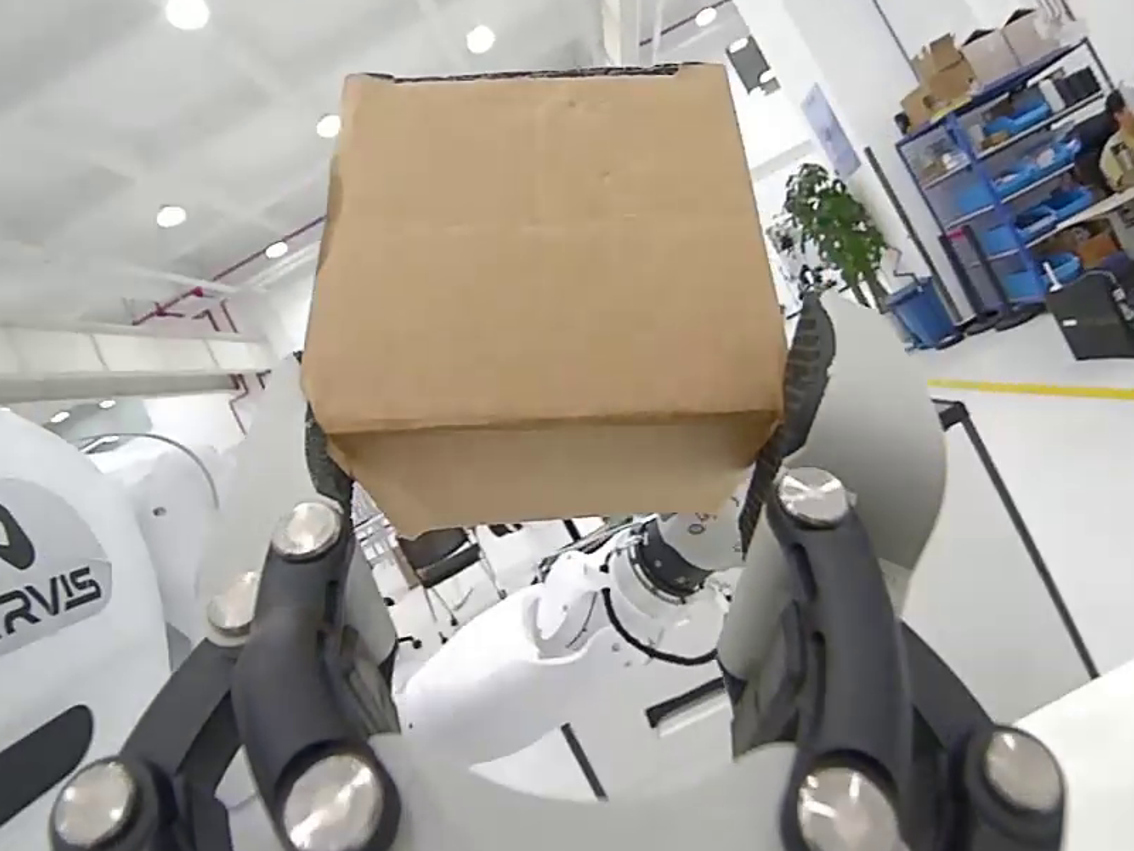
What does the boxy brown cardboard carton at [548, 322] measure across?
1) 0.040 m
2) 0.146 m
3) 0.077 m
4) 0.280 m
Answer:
3
